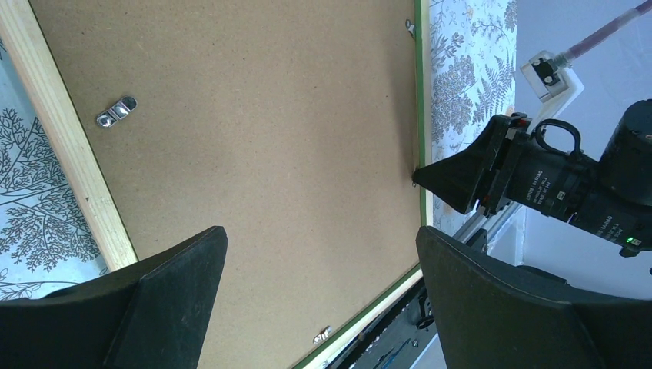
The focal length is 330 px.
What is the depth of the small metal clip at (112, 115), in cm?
18.0
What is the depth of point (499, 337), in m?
0.080
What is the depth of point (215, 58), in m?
0.217
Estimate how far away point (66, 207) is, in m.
0.185
